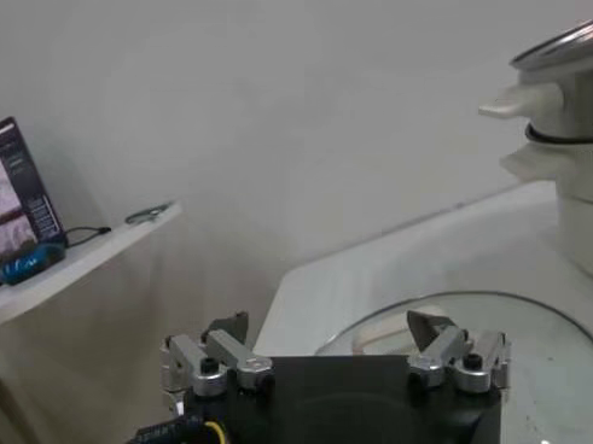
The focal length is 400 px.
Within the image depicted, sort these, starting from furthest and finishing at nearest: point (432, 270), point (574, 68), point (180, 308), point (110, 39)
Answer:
point (180, 308), point (110, 39), point (432, 270), point (574, 68)

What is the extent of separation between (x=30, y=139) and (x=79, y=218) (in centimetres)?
18.2

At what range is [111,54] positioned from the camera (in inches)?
28.77

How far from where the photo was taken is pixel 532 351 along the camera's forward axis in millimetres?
322

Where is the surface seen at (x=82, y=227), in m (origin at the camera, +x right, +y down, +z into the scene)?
(-0.409, 0.010, 0.767)

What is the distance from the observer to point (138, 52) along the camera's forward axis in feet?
2.36

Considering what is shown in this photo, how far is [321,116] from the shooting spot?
69.3 cm

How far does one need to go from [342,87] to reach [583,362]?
0.53 m

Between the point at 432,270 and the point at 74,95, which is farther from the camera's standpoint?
the point at 74,95

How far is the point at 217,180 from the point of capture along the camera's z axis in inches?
30.07

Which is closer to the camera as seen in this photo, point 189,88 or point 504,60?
point 504,60

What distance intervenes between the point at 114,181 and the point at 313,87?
0.44 meters

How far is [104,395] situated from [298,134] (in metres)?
0.80

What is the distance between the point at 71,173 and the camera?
2.684 ft

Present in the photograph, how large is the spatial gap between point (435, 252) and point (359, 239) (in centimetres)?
19.6

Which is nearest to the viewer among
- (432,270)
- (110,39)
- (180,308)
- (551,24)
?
(432,270)

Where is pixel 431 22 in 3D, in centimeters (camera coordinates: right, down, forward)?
(21.3, -31.4, 61.7)

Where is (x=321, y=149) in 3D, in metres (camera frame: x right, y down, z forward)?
(0.046, -0.130, 0.710)

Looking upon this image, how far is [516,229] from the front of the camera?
0.53 meters

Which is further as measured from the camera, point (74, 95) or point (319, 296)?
point (74, 95)

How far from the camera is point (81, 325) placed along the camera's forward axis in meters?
0.93

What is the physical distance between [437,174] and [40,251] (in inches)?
24.28

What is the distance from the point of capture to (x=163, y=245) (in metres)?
0.83
